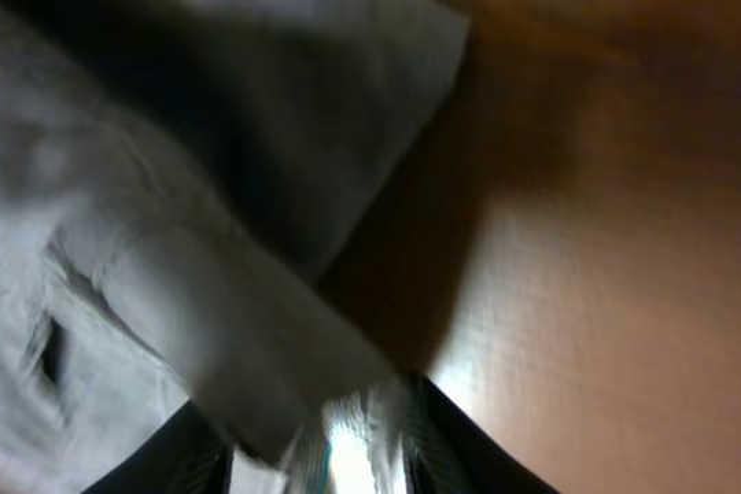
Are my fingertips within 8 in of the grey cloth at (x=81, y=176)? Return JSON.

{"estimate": true}

